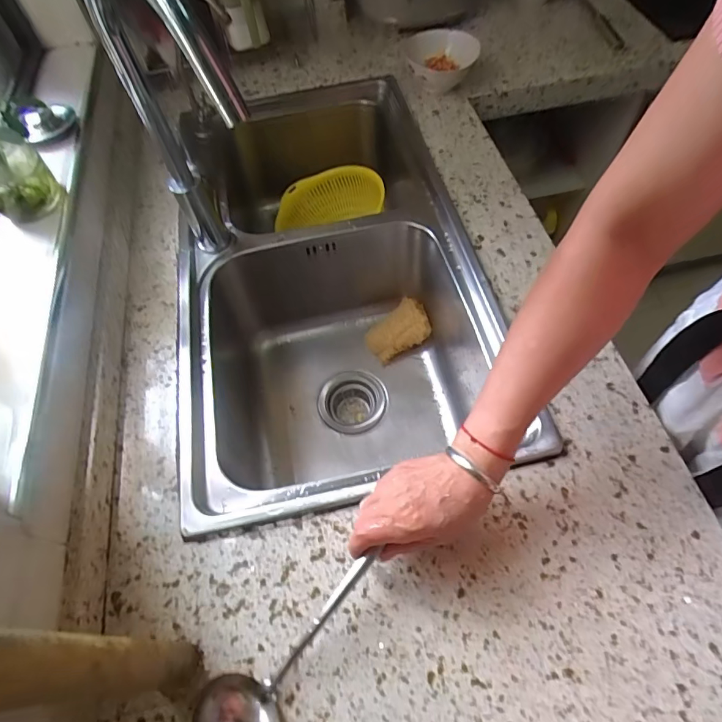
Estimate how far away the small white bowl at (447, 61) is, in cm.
81.8
